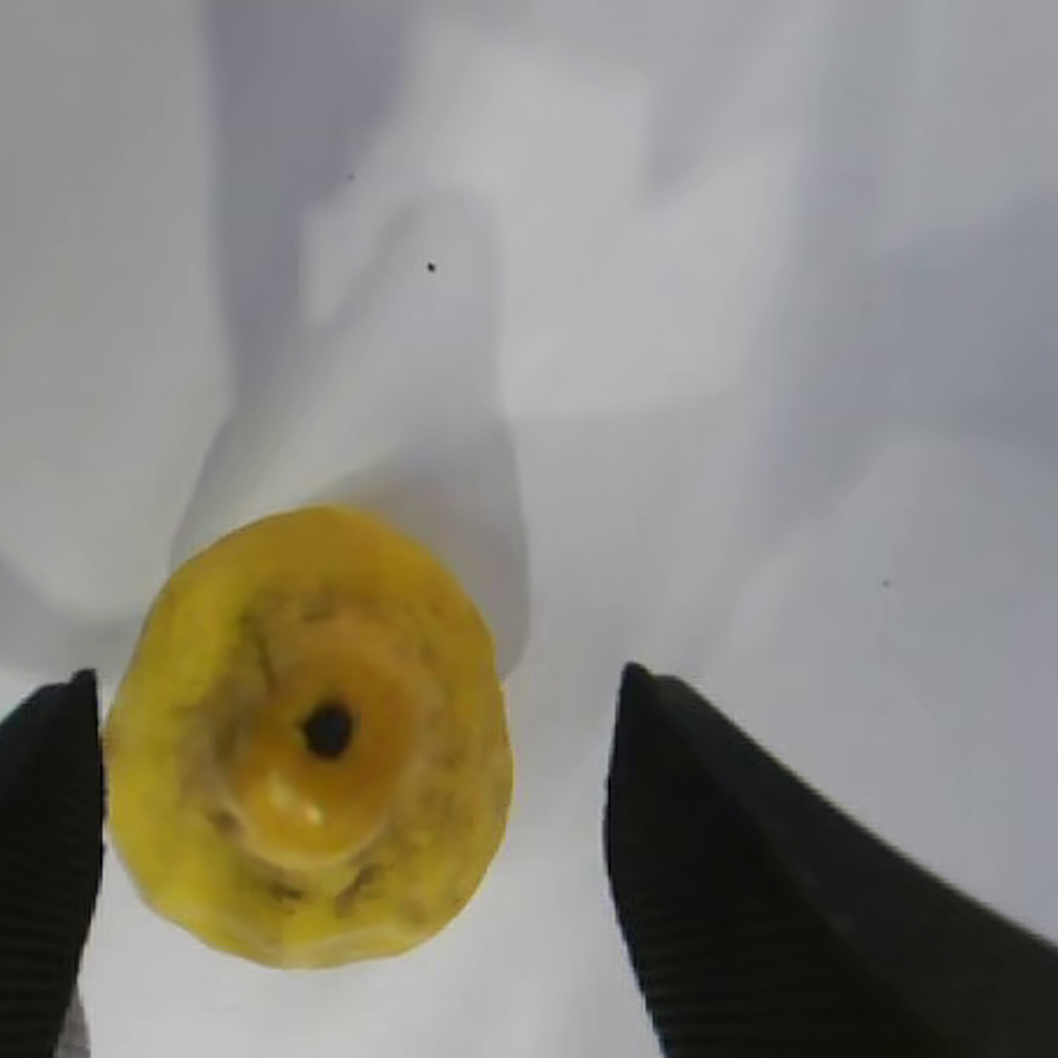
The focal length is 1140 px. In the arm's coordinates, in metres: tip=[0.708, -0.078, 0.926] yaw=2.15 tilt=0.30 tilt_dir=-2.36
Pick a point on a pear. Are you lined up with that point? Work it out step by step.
Pear: at (311, 735)
Going straight down, the gripper lands at: (360, 683)
Offset right in the image ≈ -0.006 m
Offset up in the image ≈ -0.005 m
Image right, in the arm's axes = (cos(yaw), sin(yaw)) = (cos(2.15), sin(2.15)) = (-0.547, 0.837)
Image up, in the arm's axes = (-sin(yaw), cos(yaw)) = (-0.837, -0.547)
Move = offset right × image right + offset up × image up = -0.006 × (-0.547, 0.837) + (-0.005) × (-0.837, -0.547) = (0.007, -0.002) m
Goal = tip + move = (0.708, -0.078) + (0.007, -0.002) = (0.715, -0.080) m
Length of the move = √(0.007² + (-0.002)²) = 0.007 m
Lined up (within 0.02 m)? 0.007 < 0.02, so yes
